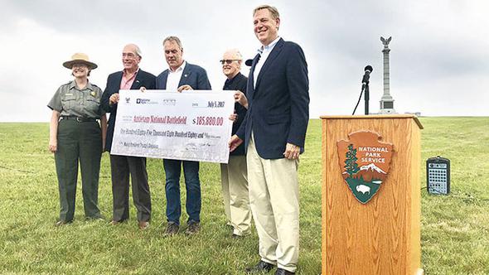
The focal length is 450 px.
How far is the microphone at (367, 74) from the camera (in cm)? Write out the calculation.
Edge pixels: (370, 65), (364, 83)
Actual size across the view ≈ 15.5 cm
Size in pixels = √((370 − 364)² + (83 − 65)²) = 19 px
Distance from the camera = focal length × actual size ÷ size in pixels = 450 × 15.5 ÷ 19 = 367.1 cm
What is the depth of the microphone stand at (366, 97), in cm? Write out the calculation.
Edge pixels: (366, 83), (366, 115)
Actual size across the view ≈ 25.1 cm
Size in pixels = 115 − 83 = 32 px
Distance from the camera = focal length × actual size ÷ size in pixels = 450 × 25.1 ÷ 32 = 353.0 cm
